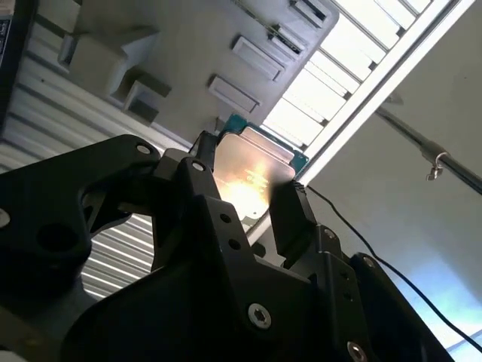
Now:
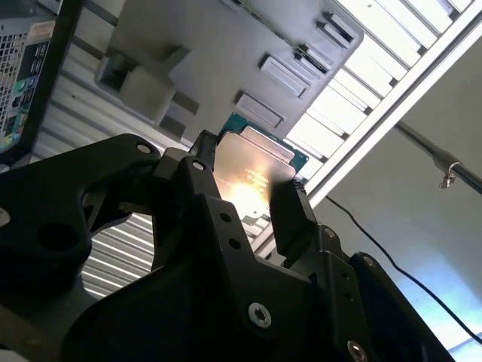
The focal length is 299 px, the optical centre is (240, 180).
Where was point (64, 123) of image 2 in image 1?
[34, 108]
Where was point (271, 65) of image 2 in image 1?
[244, 46]
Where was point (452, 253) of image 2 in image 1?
[448, 252]
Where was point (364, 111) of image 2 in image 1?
[344, 97]
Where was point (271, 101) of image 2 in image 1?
[245, 85]
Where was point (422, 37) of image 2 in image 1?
[399, 17]
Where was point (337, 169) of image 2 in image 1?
[318, 157]
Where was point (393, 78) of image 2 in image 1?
[372, 61]
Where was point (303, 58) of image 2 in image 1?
[275, 38]
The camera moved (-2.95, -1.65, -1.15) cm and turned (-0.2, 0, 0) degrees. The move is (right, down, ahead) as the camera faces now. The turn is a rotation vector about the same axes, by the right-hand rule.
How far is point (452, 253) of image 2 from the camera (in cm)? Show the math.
Same point in image 1: (448, 252)
Lens distortion: small
Corrected for the turn = (448, 252) rotated by (0.2, 0, 0) degrees = (448, 251)
Disparity in x = 448 - 452 = -4 px, too small to triangulate
Depth by eye: about 167.0 cm
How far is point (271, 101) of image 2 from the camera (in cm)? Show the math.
Same point in image 1: (245, 85)
Lens distortion: small
Corrected for the turn = (245, 85) rotated by (0.2, 0, 0) degrees = (245, 84)
Disparity in x = 245 - 271 = -26 px
Pixels from centre = 245 - 240 = 5 px
Depth = (focal length * move right - pixels from centre * move ahead) / disparity = (299 * (-2.95) - 5 * (-1.15)) / (-26) = (-882.05 - (-5.75)) / (-26) = -876.3 / (-26) = 33.7 cm
